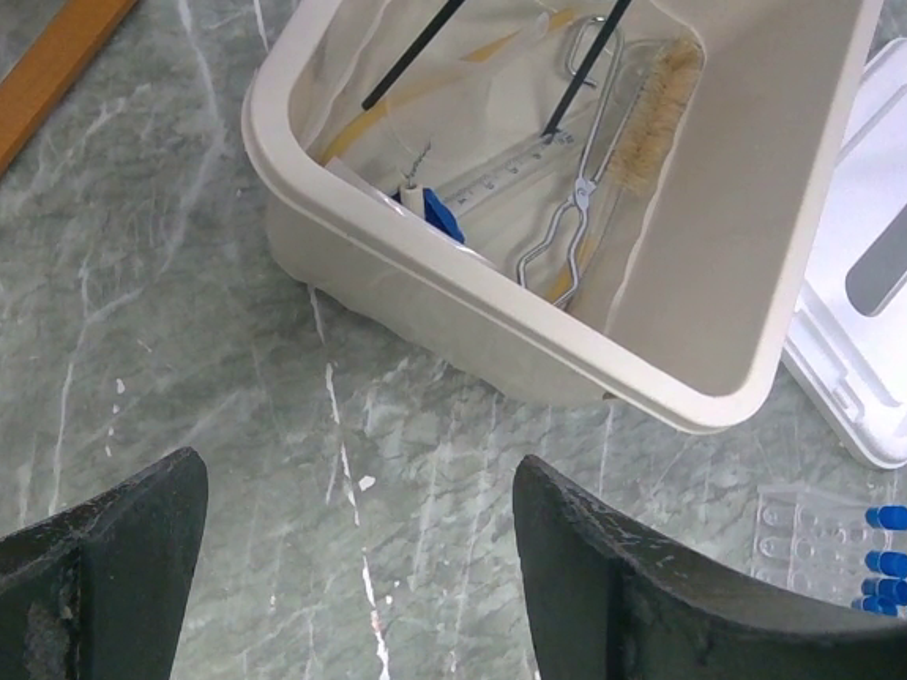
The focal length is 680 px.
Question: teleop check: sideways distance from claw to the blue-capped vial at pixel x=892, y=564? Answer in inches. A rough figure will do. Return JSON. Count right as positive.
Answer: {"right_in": 10}

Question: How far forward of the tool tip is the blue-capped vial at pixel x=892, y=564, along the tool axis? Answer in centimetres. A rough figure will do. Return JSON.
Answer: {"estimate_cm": 7}

